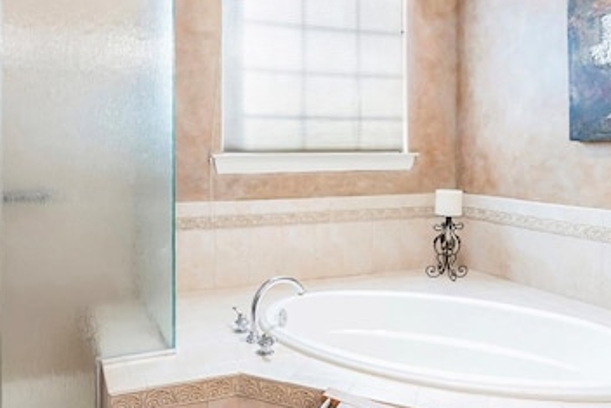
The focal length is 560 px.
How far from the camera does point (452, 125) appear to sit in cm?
344

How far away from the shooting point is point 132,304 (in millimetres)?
2045

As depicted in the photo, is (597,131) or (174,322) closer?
(174,322)

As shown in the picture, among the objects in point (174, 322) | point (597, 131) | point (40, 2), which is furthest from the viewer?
point (597, 131)

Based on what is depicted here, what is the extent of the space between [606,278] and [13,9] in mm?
2705

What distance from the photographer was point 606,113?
2521 mm

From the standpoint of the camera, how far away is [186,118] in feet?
9.09

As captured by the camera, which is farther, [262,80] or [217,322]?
[262,80]

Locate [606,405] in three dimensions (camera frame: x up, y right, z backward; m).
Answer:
(-0.59, 0.89, -1.79)

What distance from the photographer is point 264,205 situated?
3.01 metres

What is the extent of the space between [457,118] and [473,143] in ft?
0.66

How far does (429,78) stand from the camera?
3.34 metres

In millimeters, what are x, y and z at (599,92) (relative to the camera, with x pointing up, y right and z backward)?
(507, 1319, -2541)

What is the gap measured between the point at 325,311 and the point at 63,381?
1.28m

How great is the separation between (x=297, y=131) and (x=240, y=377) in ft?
4.76

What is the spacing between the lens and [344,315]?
2870 millimetres

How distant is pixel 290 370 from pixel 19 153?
1.18m

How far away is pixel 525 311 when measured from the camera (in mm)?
2614

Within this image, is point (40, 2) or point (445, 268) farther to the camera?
point (445, 268)

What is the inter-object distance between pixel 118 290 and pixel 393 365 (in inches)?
39.5

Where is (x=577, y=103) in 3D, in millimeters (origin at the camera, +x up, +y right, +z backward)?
(481, 1272, -2655)

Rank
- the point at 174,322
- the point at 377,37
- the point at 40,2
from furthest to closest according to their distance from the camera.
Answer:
the point at 377,37 → the point at 174,322 → the point at 40,2

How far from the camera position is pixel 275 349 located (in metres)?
2.16
